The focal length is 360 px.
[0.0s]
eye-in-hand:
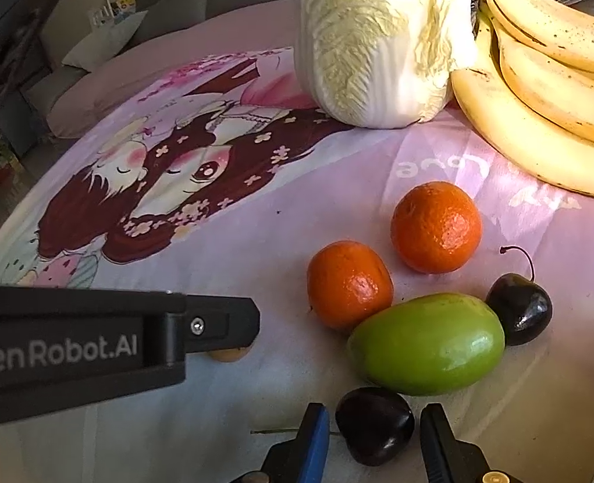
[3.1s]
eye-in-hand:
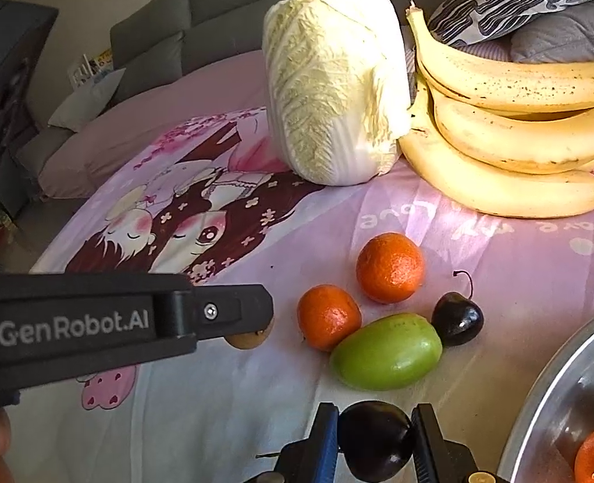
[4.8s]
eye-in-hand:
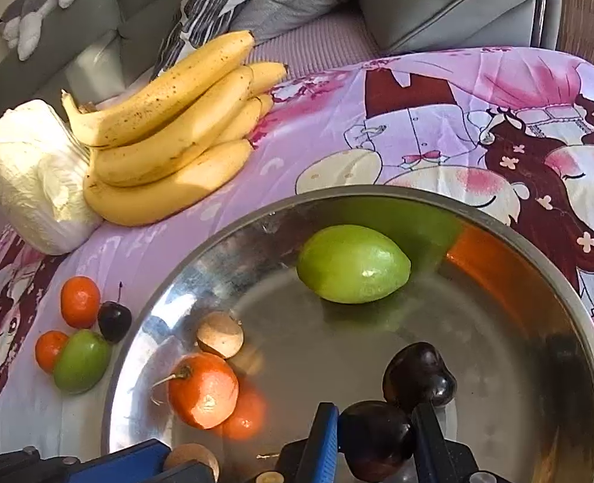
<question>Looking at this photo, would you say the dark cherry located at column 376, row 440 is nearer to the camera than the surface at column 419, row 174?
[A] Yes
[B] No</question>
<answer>A</answer>
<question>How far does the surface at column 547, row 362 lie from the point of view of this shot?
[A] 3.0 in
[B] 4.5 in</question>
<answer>B</answer>
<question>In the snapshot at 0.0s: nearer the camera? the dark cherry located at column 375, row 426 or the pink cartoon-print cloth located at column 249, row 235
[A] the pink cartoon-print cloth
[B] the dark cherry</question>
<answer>B</answer>
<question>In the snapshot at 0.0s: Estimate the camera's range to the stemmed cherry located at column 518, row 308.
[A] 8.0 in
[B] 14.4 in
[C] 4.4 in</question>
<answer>C</answer>
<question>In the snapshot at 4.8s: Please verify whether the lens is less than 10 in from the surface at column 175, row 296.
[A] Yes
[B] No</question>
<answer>A</answer>
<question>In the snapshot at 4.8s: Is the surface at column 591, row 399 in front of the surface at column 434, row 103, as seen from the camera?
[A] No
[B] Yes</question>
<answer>B</answer>
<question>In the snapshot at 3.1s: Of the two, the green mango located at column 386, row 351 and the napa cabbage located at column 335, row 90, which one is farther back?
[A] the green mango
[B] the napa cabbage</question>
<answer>B</answer>
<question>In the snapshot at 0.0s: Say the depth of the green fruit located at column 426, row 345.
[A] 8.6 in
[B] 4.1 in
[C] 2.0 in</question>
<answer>B</answer>
